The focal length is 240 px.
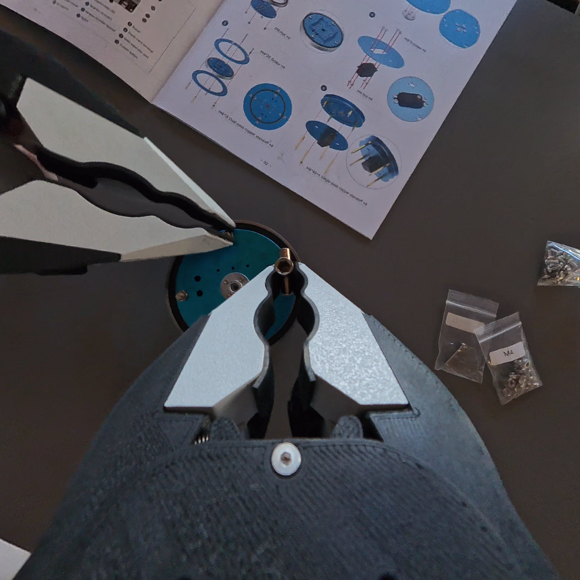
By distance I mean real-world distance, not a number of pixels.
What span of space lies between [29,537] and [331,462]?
0.268 m

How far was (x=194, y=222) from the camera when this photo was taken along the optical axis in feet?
0.608

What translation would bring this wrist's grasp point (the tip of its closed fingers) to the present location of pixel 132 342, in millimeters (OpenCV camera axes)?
(-118, 53, 31)

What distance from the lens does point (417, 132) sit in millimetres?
205

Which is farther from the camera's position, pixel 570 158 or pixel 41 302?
pixel 570 158

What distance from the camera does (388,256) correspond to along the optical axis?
0.197 meters

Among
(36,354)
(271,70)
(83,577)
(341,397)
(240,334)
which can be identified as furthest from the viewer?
(271,70)

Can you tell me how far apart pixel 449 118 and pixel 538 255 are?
136mm

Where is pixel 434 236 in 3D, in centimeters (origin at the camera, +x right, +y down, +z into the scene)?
(11.9, -4.4, 19.9)

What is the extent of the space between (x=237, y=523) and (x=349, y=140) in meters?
0.237

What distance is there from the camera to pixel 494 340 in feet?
0.631

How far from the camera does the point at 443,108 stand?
207mm

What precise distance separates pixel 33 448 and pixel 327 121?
336 mm

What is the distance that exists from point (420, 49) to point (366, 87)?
0.197 ft

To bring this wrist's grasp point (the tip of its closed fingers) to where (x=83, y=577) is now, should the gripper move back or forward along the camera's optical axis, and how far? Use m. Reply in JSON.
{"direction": "back", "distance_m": 0.116}

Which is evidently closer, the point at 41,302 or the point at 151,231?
the point at 151,231

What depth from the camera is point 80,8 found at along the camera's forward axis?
18.5cm

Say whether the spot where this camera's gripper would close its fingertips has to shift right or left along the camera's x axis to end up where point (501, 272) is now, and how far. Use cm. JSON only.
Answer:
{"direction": "right", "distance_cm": 17.5}

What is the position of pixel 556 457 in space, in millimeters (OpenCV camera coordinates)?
(207, 131, 190)

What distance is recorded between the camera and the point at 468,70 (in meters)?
0.210

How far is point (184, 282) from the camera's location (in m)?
0.165

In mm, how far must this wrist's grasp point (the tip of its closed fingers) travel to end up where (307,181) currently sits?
89

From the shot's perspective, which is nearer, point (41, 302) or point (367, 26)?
point (41, 302)

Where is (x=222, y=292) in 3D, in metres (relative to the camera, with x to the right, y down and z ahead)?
(-0.046, 0.002, 0.164)

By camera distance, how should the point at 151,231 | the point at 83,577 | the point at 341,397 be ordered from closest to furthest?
the point at 83,577
the point at 341,397
the point at 151,231

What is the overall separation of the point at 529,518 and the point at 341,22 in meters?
0.427

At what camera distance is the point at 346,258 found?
0.642 feet
